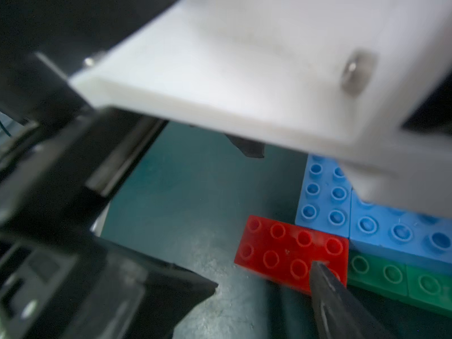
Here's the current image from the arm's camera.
**Question:** Someone who gets it wrong says the green brick @ x=378, y=274 is on which side of the gripper in the camera view, left or right?
**Answer:** left

**Question:** In the camera image, with column numbers increasing rightward, does the green brick @ x=378, y=274 have a larger or smaller column number than the gripper?
**Answer:** larger

**Question:** If I push the top blue brick @ x=323, y=214 from its left side, will it move away from the centre or toward the centre of the photo?
**Answer:** away from the centre

**Question:** If you crop this photo a little at a time from the top edge, which of the top blue brick @ x=323, y=214 or the green brick @ x=378, y=274 gets cut off first?
**Answer:** the top blue brick

**Question:** Going from the bottom of the image toward the top, which do you get to later: the green brick @ x=378, y=274 or the top blue brick @ x=323, y=214?
**Answer:** the top blue brick

